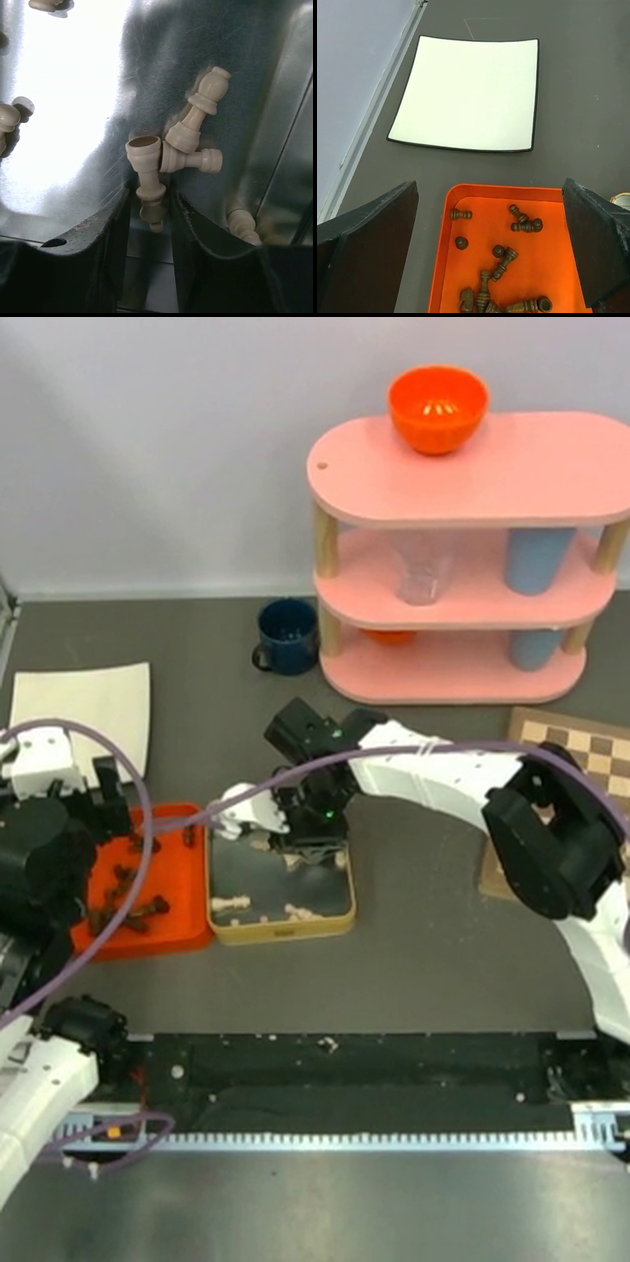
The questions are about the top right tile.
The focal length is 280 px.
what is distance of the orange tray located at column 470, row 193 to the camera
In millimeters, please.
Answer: about 369 mm
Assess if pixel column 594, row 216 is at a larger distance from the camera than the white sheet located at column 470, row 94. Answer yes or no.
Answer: no
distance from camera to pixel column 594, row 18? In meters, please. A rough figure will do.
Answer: about 0.50 m
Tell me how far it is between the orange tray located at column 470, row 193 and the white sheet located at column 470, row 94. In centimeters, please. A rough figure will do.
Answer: about 17 cm
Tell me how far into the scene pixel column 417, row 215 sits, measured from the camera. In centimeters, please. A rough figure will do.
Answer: about 39 cm
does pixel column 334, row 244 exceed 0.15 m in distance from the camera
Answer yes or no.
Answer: no
